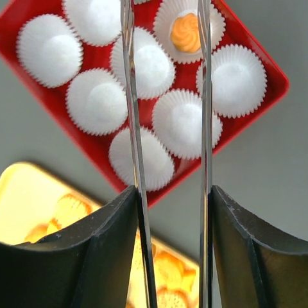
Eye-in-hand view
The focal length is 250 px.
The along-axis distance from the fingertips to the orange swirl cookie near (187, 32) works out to 7.5 inches.
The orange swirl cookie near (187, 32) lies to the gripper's right.
